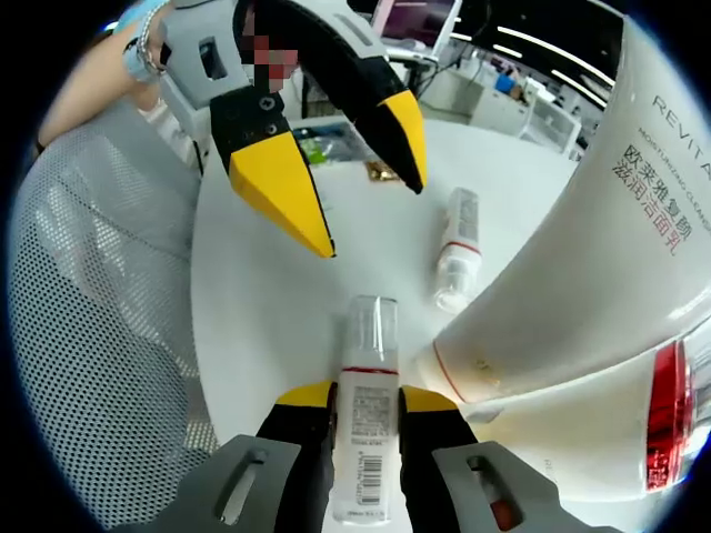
Operator: i need the depth for the white desk at pixel x=256, y=300
(Unit: mm)
Robot: ~142 mm.
Operator: Are the camera and the barcode label at pixel x=368, y=389 separated by more than 200 mm? True or false?
Robot: False.
Operator: Quick sanity check: pixel x=362, y=359 more than 240 mm out from the camera? True or false?
Robot: False.
Operator: Along the viewing direction, how far away is pixel x=416, y=103, in mm?
Robot: ~83 mm.
Operator: How do pixel x=432, y=263 and pixel x=471, y=341 compare, which is closer to the camera?
Robot: Pixel x=471, y=341.
Operator: What is the depth value of pixel x=342, y=390, in mm?
Robot: ~99 mm.
